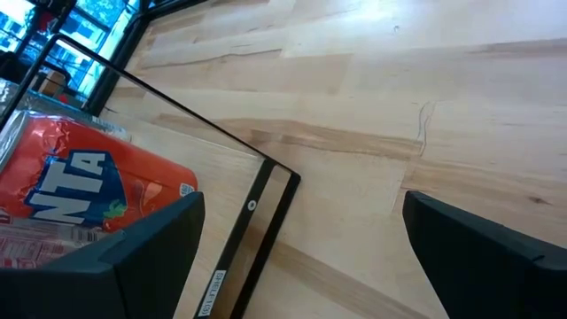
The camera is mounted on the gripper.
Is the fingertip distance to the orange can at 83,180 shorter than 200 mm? Yes
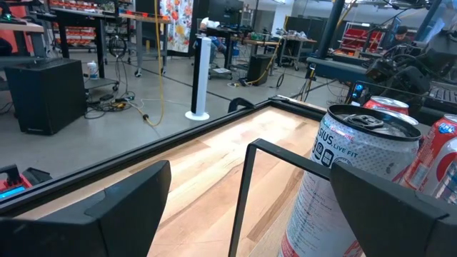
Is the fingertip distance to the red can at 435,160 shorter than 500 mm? Yes
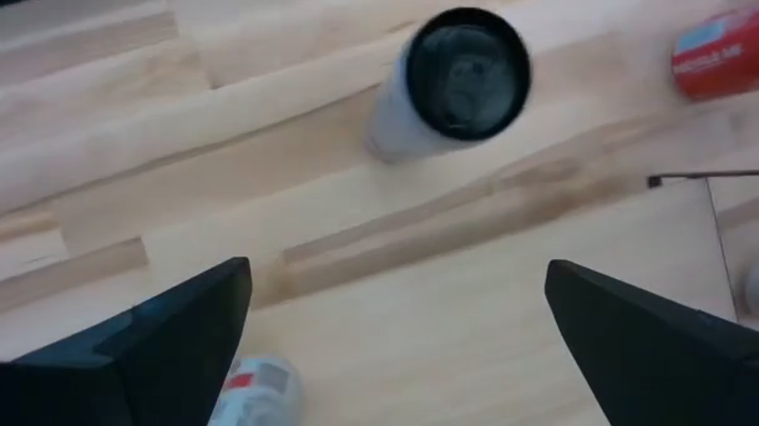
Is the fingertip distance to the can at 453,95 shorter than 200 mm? Yes
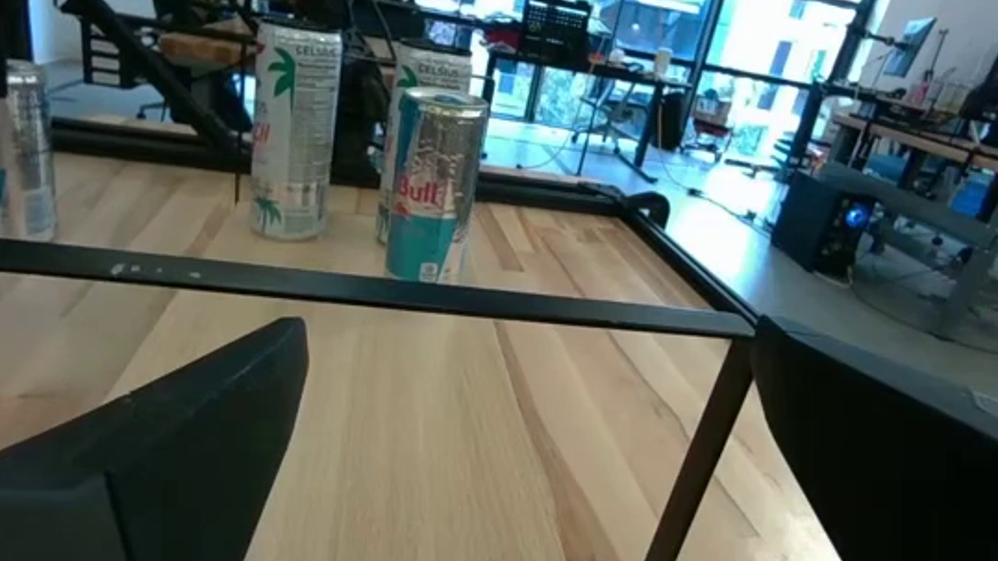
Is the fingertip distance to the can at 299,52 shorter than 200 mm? No
